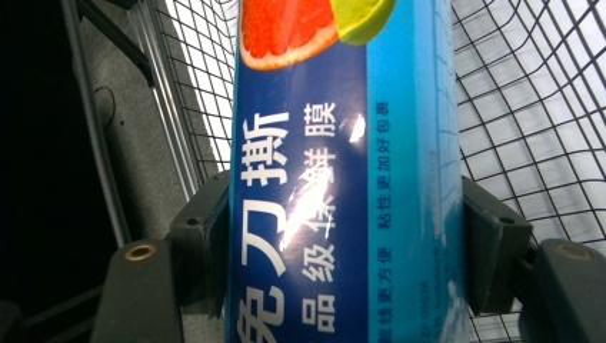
Where in the image can you see the blue box? <343, 172>
